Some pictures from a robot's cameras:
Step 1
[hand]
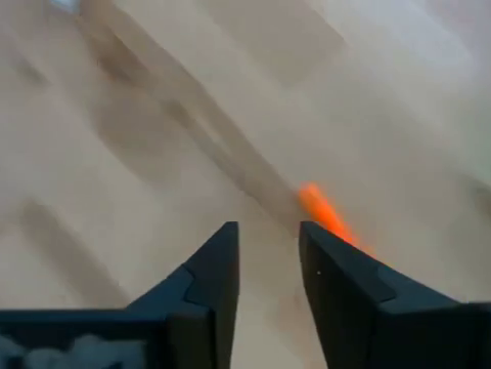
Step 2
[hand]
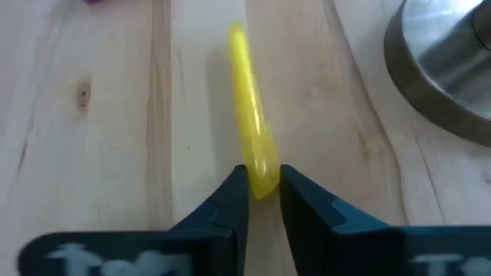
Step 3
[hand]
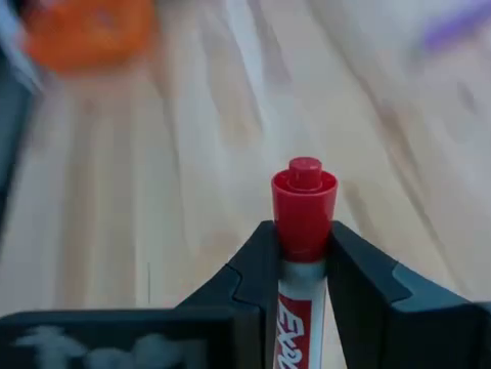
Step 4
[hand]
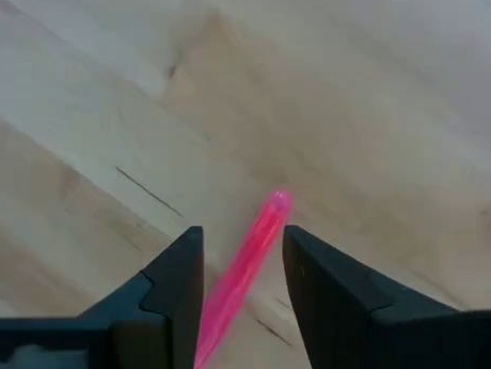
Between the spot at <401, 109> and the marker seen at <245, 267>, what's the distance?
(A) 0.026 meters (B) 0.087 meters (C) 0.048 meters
B
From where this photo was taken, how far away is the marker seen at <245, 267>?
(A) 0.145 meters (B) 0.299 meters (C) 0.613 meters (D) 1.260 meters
A
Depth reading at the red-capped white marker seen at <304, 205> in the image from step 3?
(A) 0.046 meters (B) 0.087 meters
B
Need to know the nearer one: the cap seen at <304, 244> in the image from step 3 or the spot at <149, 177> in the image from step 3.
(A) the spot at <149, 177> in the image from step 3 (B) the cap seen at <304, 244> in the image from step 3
B
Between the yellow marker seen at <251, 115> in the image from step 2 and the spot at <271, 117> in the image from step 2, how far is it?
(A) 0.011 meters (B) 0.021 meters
A
